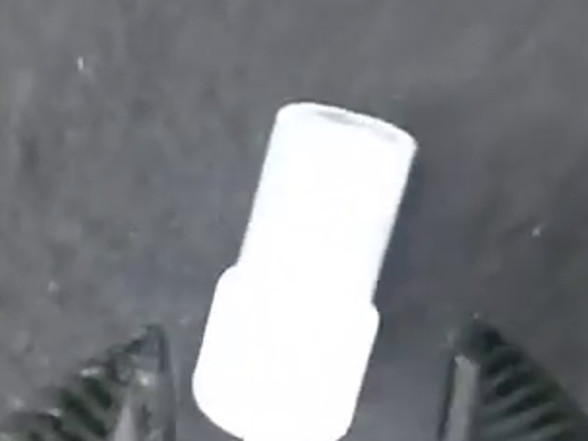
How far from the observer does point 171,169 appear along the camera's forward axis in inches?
4.84

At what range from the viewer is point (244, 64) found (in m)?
0.117

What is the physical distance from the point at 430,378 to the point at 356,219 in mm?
36

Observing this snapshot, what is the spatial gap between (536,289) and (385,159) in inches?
1.32

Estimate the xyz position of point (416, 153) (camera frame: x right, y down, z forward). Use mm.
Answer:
(17, -9, 122)

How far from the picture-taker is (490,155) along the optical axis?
0.122 metres

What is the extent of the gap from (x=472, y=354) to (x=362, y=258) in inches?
0.88

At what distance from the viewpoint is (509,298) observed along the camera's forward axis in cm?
13.1

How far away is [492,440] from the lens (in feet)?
0.344

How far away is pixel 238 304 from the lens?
11.6cm

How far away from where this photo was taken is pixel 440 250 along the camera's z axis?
128mm

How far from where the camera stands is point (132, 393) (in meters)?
0.116

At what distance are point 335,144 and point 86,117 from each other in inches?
1.38

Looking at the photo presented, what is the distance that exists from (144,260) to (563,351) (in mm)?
65

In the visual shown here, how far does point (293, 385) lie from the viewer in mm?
116

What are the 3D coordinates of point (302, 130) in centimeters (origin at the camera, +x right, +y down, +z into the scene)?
(0.1, -1.2, 11.5)

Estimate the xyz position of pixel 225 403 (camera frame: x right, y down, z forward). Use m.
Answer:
(-0.009, 0.025, 0.117)
